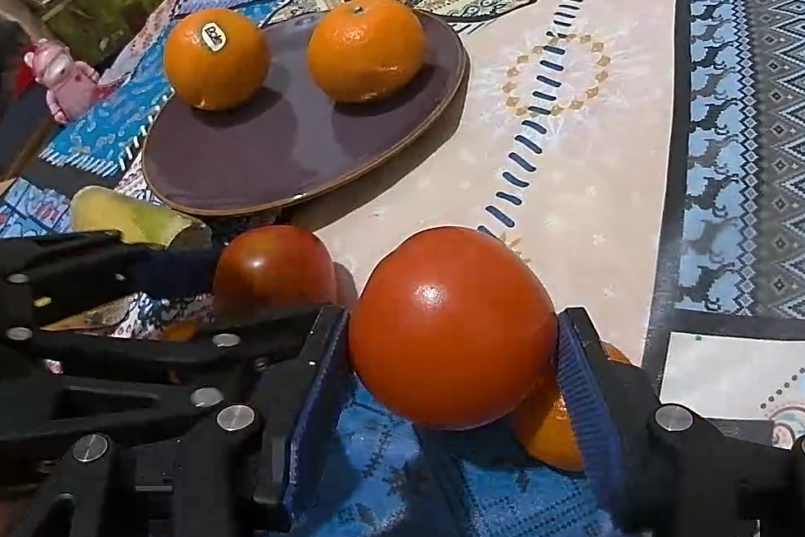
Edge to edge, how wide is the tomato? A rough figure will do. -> The physical width of the tomato comes out to 2 inches.
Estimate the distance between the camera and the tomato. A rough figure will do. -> In camera coordinates, the tomato has a depth of 4 inches.
